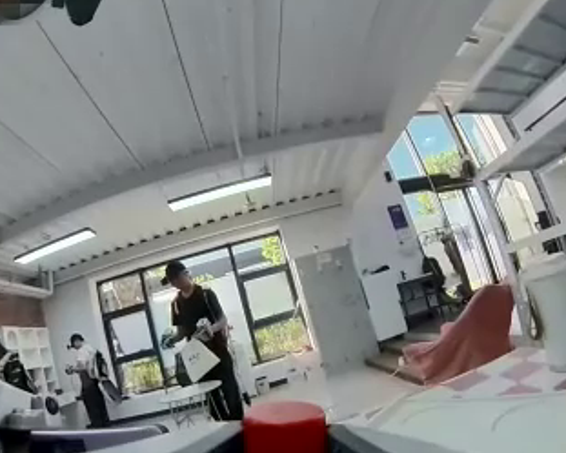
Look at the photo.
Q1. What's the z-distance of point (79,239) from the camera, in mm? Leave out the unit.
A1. 2918

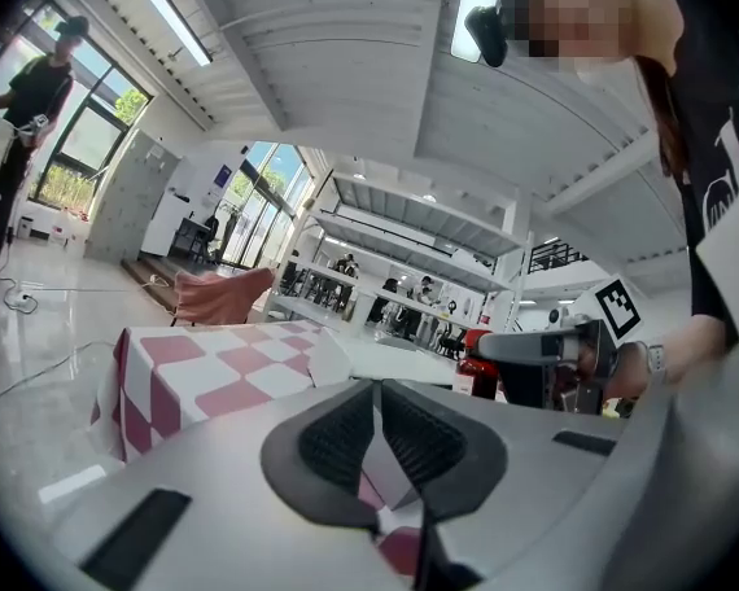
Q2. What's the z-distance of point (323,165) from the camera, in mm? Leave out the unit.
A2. 6453

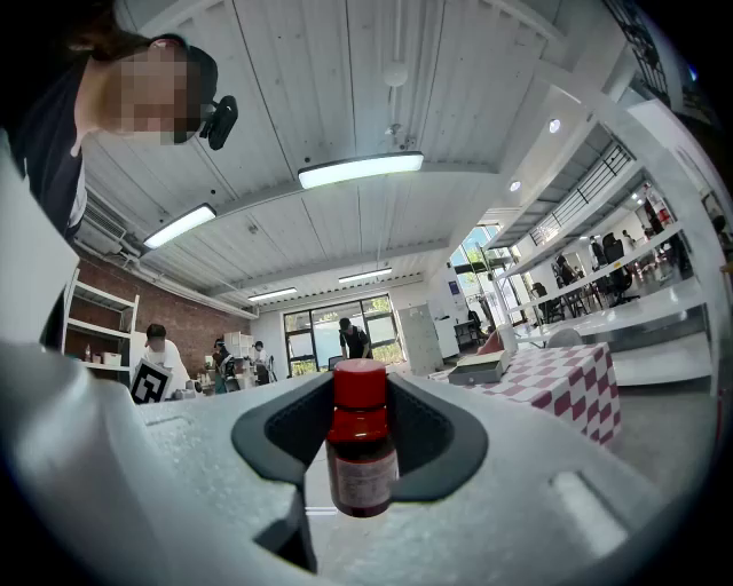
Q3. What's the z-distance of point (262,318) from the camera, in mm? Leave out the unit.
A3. 5068

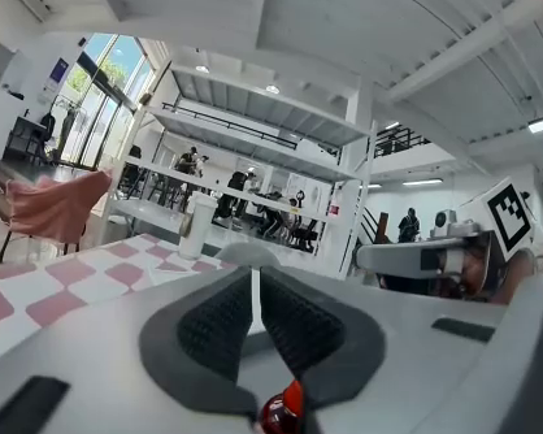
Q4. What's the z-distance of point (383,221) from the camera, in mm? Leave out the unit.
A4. 4496

